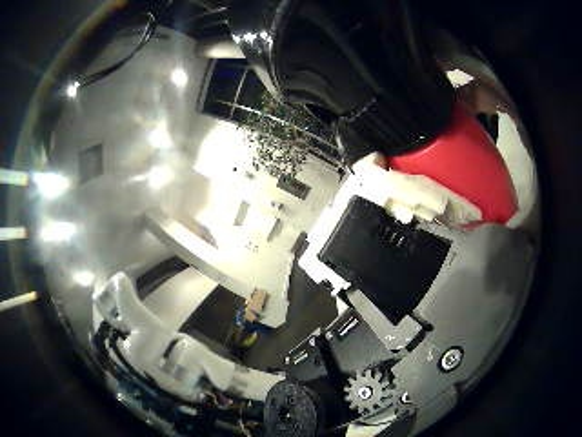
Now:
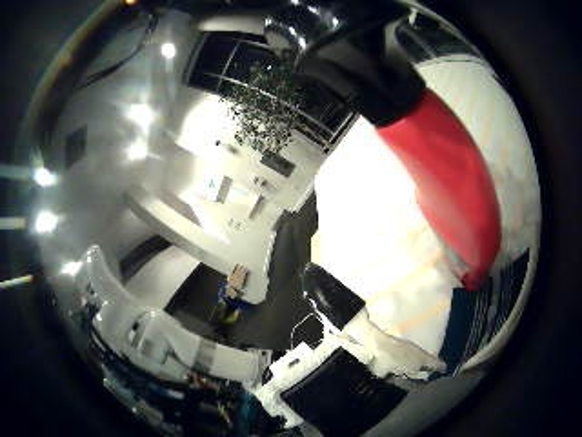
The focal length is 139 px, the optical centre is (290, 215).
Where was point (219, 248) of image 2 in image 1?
[237, 271]
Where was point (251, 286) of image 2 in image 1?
[271, 310]
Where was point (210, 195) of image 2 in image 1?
[228, 219]
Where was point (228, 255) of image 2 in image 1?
[246, 278]
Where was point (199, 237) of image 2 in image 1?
[217, 260]
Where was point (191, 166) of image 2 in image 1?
[209, 191]
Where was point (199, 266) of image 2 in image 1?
[216, 288]
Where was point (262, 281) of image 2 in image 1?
[282, 304]
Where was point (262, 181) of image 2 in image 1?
[279, 204]
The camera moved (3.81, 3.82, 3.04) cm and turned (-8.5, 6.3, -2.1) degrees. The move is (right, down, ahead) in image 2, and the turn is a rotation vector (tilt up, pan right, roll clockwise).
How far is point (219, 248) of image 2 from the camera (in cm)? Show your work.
Match in image 1: (237, 271)
Lens distortion: too large to triangulate
Depth ≈ 267.5 cm
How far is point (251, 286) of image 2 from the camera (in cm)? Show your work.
Match in image 1: (271, 310)
Lens distortion: too large to triangulate
Depth ≈ 224.7 cm
